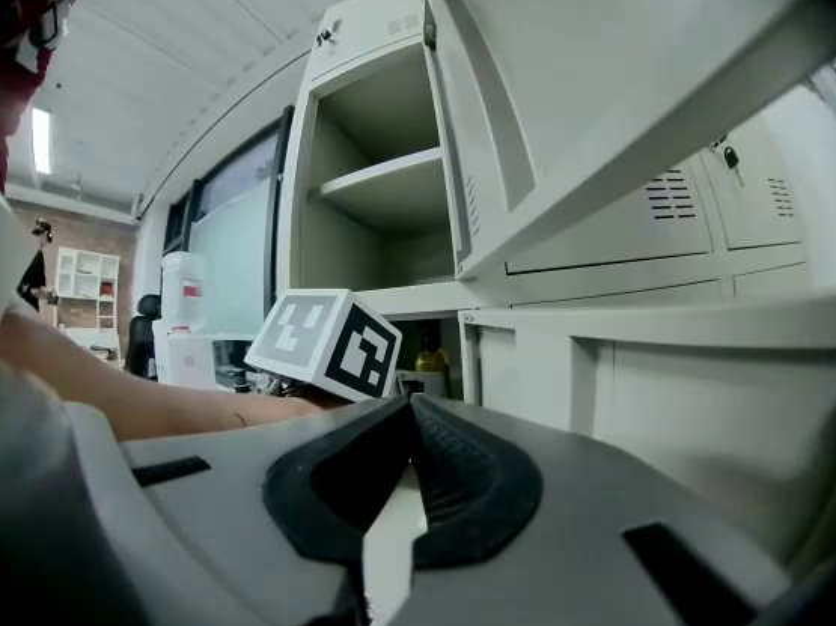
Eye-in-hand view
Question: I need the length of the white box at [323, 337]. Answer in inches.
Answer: It comes to about 3.9 in.

